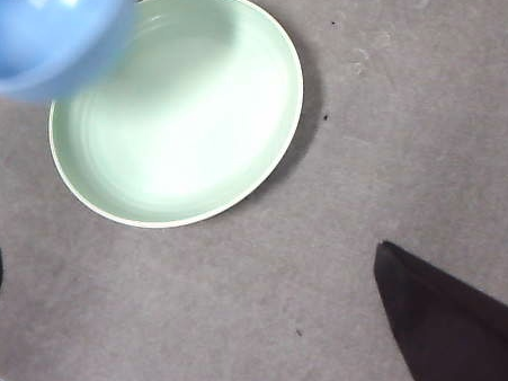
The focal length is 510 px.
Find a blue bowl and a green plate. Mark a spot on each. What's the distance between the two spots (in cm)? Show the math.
Blue bowl: pixel (39, 42), depth ≈ 40.2 cm
Green plate: pixel (165, 143), depth ≈ 39.2 cm
Gap in the image plane ≈ 12.7 cm
Depth gap = 40.2 - 39.2 = 1.0 cm
Straight-line distance = √(gap in the image plane² + depth gap²) = √(12.7² + 1.0²) = 12.7 cm
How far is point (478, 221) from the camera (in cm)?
31.4
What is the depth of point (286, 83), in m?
0.373
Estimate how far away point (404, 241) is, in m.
0.320
